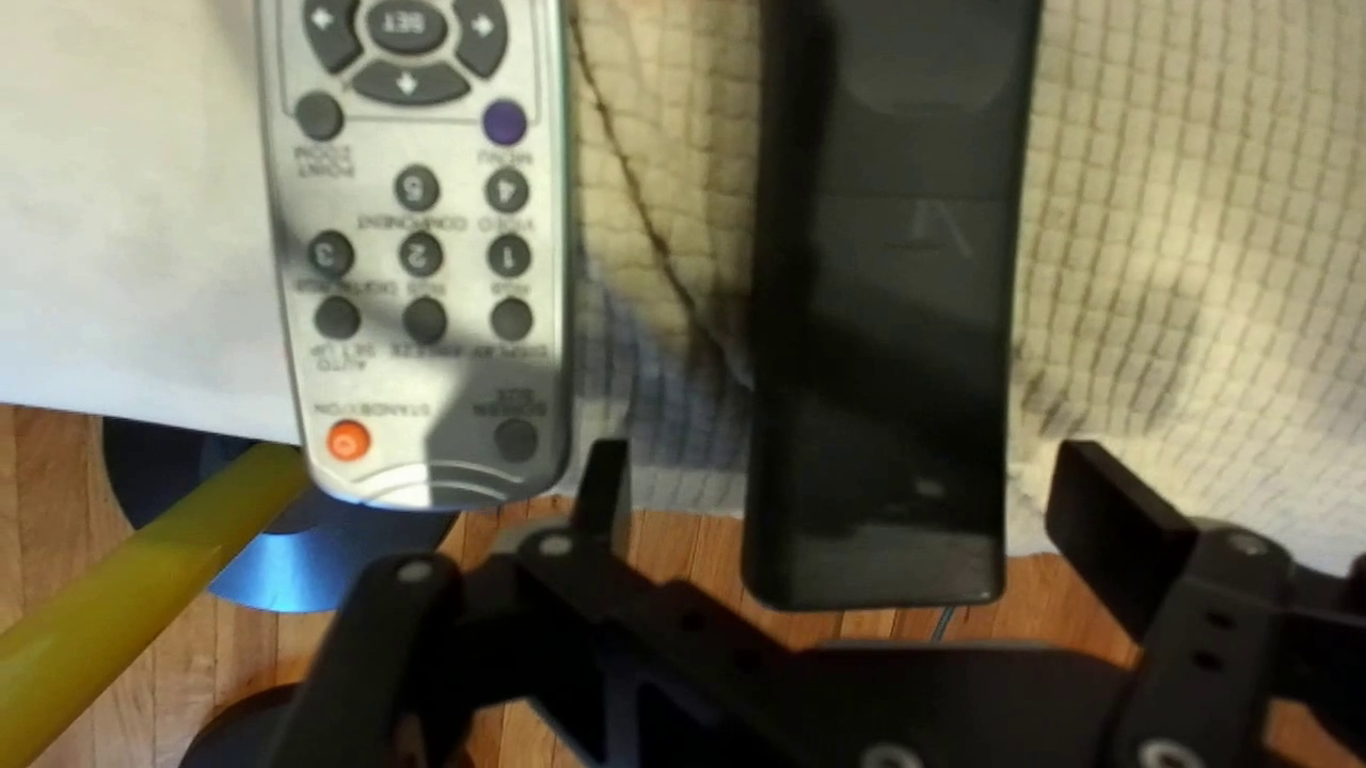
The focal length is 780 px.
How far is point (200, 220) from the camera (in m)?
0.152
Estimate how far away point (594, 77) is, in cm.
14.7
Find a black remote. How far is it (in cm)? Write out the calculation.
Position in the image: (886, 320)
Edges: (750, 298), (1011, 310)
Size in pixels = √((1011 − 750)² + (310 − 298)²) = 261 px
Real size ≈ 5.0 cm
Depth = focal length × real size / size in pixels = 780 × 5.0 / 261 = 14.9 cm
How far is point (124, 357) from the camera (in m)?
0.173
